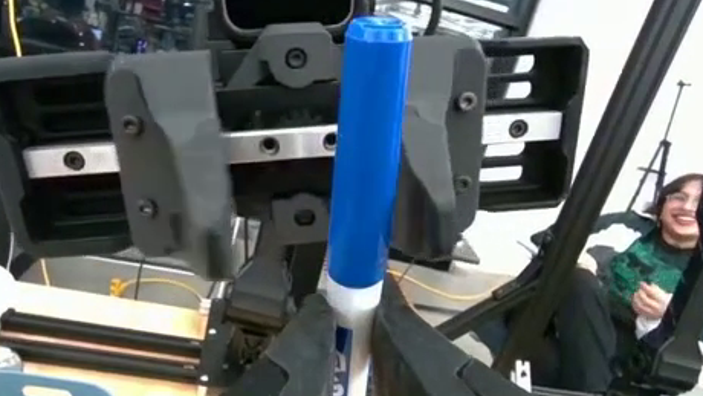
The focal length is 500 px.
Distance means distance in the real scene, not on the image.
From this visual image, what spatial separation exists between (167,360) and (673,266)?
148.3 centimetres

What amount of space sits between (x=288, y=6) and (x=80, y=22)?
339.9cm

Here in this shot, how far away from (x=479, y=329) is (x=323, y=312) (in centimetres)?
66.4

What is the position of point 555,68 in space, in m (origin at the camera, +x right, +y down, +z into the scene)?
(0.074, -0.047, 0.192)

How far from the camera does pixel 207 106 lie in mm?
137

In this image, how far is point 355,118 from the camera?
8.8 cm

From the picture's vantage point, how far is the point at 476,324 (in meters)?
0.663

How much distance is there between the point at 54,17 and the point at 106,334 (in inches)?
120.13

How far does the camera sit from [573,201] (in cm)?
61.8

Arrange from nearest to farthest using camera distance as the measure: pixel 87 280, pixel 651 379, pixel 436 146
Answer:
pixel 436 146 < pixel 651 379 < pixel 87 280

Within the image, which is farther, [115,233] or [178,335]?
[178,335]

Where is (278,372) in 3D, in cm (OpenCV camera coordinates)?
(-1.0, 2.4, 6.6)

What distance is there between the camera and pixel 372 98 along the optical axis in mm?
88

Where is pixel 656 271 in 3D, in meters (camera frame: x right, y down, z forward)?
(0.905, 0.222, 1.536)

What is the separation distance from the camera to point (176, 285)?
2.188 metres

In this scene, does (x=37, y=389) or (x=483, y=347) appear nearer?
(x=37, y=389)

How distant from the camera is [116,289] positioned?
197.7 cm

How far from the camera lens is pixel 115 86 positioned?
134 mm

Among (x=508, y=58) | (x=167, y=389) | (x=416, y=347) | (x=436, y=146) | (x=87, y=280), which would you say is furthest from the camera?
(x=87, y=280)

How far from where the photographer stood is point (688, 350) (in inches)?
30.48

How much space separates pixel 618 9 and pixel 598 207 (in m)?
2.557

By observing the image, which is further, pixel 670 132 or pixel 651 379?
pixel 670 132

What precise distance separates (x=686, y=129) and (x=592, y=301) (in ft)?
6.737
